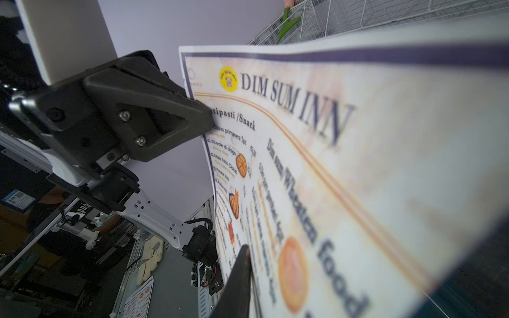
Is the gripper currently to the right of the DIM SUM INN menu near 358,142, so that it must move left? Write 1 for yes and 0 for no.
0
